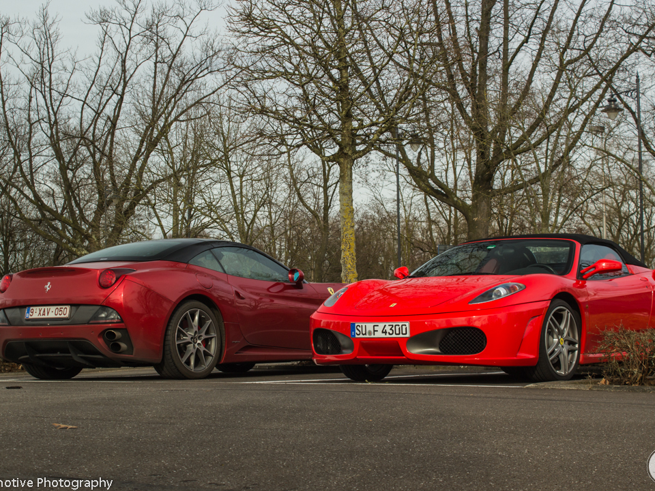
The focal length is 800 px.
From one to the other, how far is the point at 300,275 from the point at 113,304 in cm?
258

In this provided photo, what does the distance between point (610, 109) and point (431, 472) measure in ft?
65.3

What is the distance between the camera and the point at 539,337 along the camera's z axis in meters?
6.28

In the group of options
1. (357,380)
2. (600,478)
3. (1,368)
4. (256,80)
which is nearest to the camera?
(600,478)

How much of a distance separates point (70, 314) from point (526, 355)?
3.78m

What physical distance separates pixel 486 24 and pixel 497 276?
16.6 m

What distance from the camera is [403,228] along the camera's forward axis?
158 ft

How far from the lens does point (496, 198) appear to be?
21.8 metres

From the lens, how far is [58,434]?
356 cm

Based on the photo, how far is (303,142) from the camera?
50.3ft

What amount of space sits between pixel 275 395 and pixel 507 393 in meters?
1.55

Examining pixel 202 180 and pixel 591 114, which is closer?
pixel 591 114

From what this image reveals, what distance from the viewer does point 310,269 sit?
46.6m

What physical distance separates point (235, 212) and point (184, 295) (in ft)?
72.2

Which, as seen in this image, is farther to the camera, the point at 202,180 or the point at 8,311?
the point at 202,180

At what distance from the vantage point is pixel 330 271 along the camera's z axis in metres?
50.9

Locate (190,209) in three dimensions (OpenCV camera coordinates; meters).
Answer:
(-4.57, -1.21, 26.66)

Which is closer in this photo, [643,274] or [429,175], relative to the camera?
[643,274]

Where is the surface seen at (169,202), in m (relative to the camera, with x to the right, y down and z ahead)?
(-5.22, -1.43, 26.46)

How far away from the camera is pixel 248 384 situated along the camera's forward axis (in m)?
6.16

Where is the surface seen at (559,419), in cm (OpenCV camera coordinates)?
(116, 87, 407)

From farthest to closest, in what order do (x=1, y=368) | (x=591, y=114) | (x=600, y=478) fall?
(x=591, y=114)
(x=1, y=368)
(x=600, y=478)

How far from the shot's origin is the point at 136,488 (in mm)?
2638
